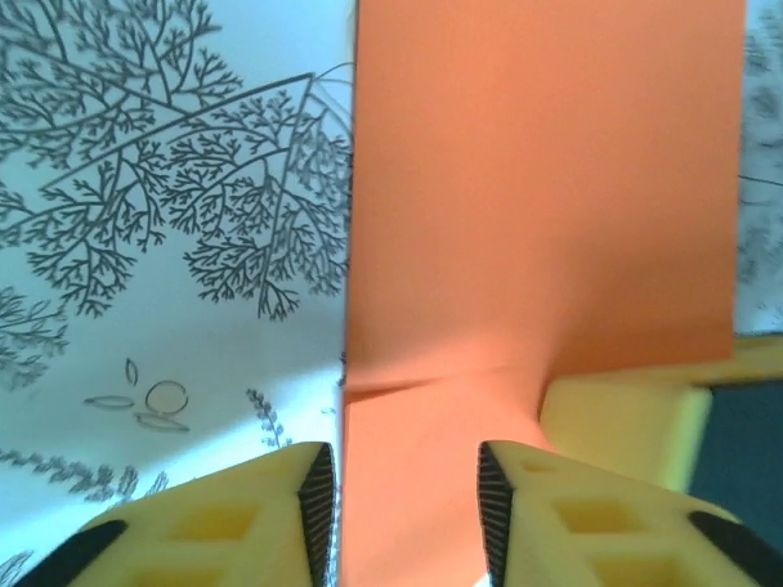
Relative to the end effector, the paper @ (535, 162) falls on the right.
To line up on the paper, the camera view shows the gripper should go up.
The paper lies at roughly twelve centimetres from the camera.
